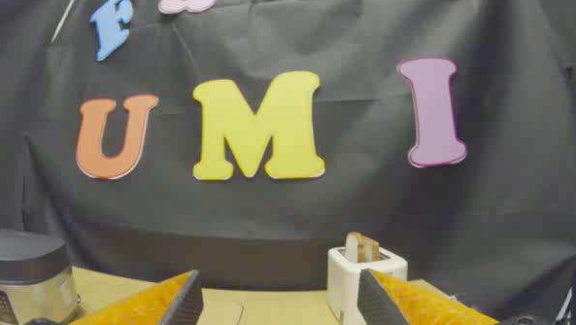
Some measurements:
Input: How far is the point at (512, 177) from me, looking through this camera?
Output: 66.6 centimeters
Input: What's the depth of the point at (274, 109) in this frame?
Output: 83.2 centimeters
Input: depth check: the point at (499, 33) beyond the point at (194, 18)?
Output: no
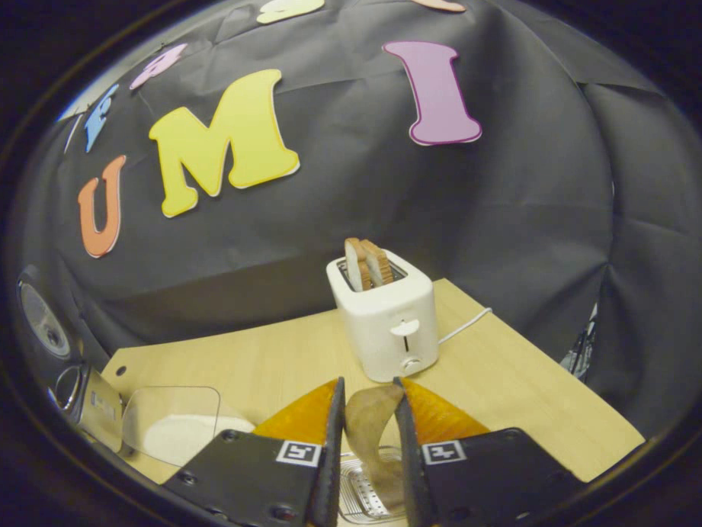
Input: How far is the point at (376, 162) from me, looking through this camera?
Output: 43.8 centimeters
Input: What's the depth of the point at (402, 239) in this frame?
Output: 51.9 centimeters
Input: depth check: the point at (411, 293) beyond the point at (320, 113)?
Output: no
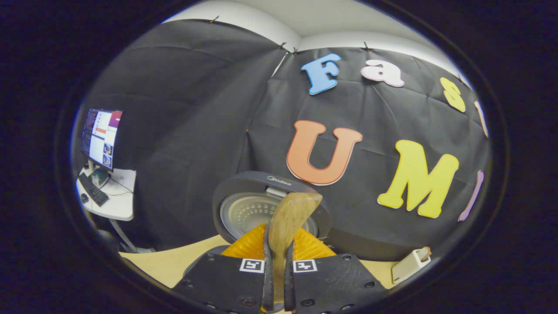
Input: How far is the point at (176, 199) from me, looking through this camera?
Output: 67.3 centimeters
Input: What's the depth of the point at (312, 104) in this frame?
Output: 68.4 centimeters
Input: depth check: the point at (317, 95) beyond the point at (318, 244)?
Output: yes
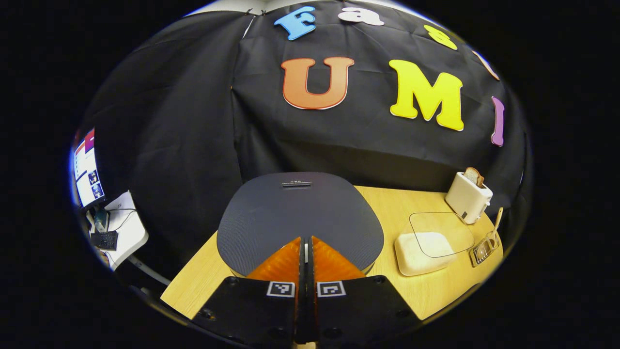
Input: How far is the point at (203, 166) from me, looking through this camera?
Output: 60.2 centimeters
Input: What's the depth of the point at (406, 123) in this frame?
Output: 44.9 centimeters
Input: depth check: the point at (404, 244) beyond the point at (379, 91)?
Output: no
